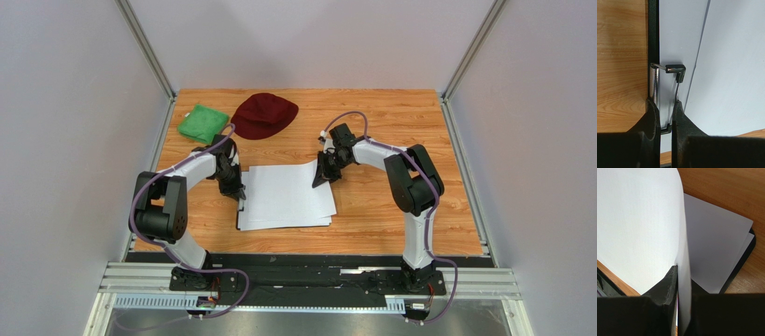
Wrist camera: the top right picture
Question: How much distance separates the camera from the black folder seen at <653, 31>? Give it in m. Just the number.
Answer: 0.107

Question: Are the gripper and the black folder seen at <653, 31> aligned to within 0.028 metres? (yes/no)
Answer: no

